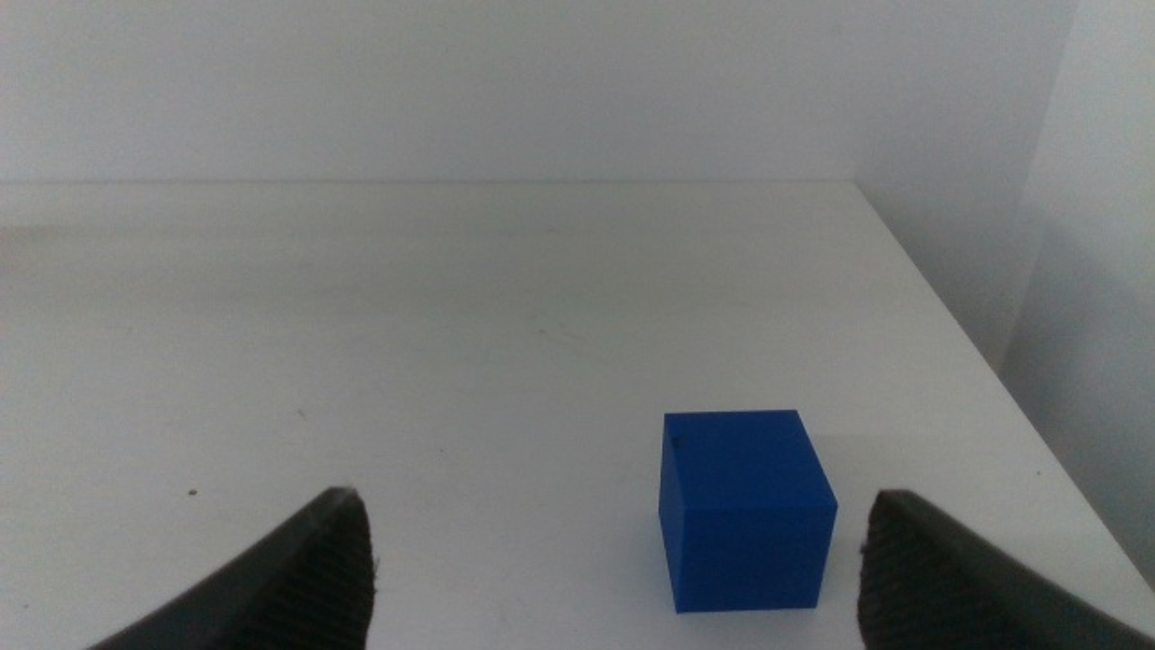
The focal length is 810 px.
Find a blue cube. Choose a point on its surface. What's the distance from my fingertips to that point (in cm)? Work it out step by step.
Where the fingertips would meet: at (615, 549), depth ≈ 11.9 cm
Blue cube: at (744, 510), depth ≈ 25.6 cm
Forward = object depth − fingertip depth = 25.6 − 11.9 = 13.7 cm
Right of the fingertips ≈ 4.9 cm
Down from the fingertips ≈ 2.5 cm
Straight-line distance = √(forward² + right² + down²) = √(13.7² + 4.9² + 2.5²) = 14.8 cm
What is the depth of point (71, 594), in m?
0.296
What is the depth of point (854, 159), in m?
0.630
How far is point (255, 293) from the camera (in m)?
0.486
